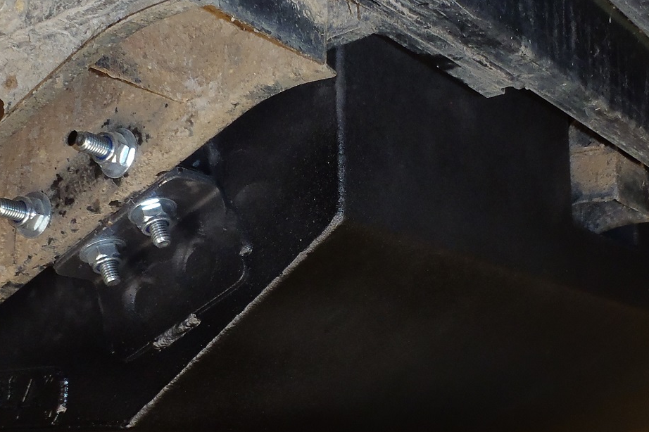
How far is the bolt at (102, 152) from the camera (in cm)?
52.7
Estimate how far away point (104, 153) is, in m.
0.515
